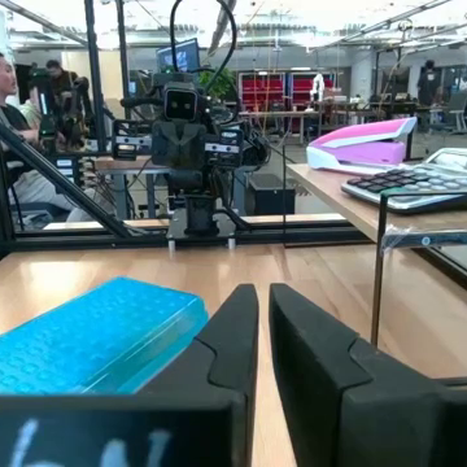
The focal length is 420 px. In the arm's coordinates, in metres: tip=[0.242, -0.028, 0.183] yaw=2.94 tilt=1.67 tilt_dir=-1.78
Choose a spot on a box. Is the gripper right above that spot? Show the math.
Box: pixel (77, 340)
Where the gripper would land: below the picture
Offset right in the picture ≈ -0.142 m
Offset up in the picture ≈ 0.223 m
Picture right, in the arm's axes = (cos(yaw), sin(yaw)) = (cos(2.94), sin(2.94)) = (-0.980, 0.200)
Picture up, in the arm's axes = (-sin(yaw), cos(yaw)) = (-0.200, -0.980)
Move = offset right × picture right + offset up × picture up = -0.142 × (-0.980, 0.200) + 0.223 × (-0.200, -0.980) = (0.095, -0.247) m
Goal = tip + move = (0.242, -0.028) + (0.095, -0.247) = (0.337, -0.275) m
Distance to move = √(0.095² + (-0.247)²) = 0.265 m
Lined up (within 0.02 m)? 0.265 ≥ 0.02, so no
